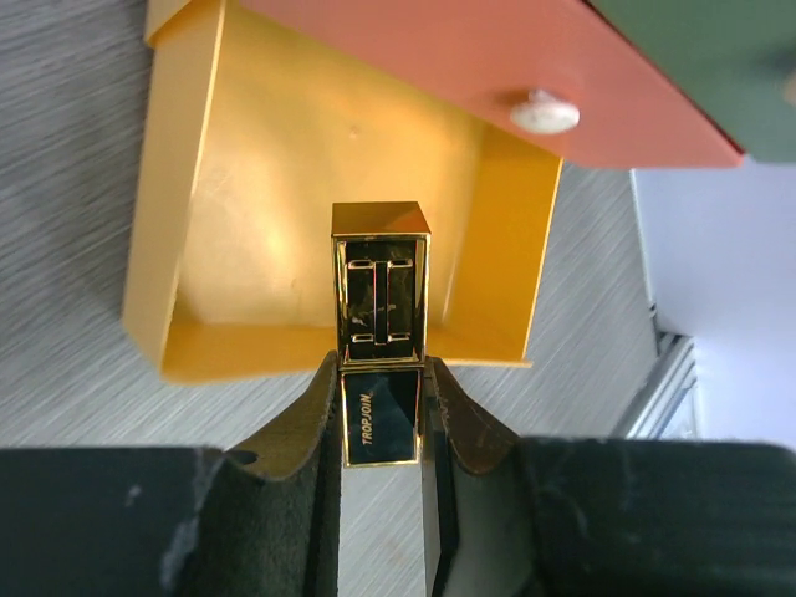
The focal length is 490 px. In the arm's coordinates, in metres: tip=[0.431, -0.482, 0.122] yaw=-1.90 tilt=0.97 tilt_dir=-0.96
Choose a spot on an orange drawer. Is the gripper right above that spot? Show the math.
Orange drawer: pixel (476, 52)
Where the gripper would land: (250, 317)
Gap right in the picture ~ 0.014 m
Gap up in the picture ~ 0.087 m
Picture right, in the arm's axes = (cos(yaw), sin(yaw)) = (cos(-1.90), sin(-1.90)) = (-0.323, -0.946)
Picture up, in the arm's axes = (-sin(yaw), cos(yaw)) = (0.946, -0.323)
Move = gap right * picture right + gap up * picture up = 0.014 * (-0.323, -0.946) + 0.087 * (0.946, -0.323) = (0.078, -0.041) m
Goal = tip + move = (0.431, -0.482) + (0.078, -0.041) = (0.509, -0.523) m
Length of the move = sqrt(0.078**2 + (-0.041)**2) = 0.088 m
Lined up (within 0.02 m)? 0.088 >= 0.02, so no
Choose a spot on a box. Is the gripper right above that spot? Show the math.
Box: pixel (271, 127)
Where the gripper would land: (250, 317)
Gap right in the picture ~ 0.011 m
Gap up in the picture ~ 0.084 m
Picture right, in the arm's axes = (cos(yaw), sin(yaw)) = (cos(-1.90), sin(-1.90)) = (-0.323, -0.946)
Picture up, in the arm's axes = (-sin(yaw), cos(yaw)) = (0.946, -0.323)
Move = gap right * picture right + gap up * picture up = 0.011 * (-0.323, -0.946) + 0.084 * (0.946, -0.323) = (0.076, -0.038) m
Goal = tip + move = (0.431, -0.482) + (0.076, -0.038) = (0.507, -0.520) m
Length of the move = sqrt(0.076**2 + (-0.038)**2) = 0.085 m
Lined up (within 0.02 m)? 0.085 >= 0.02, so no
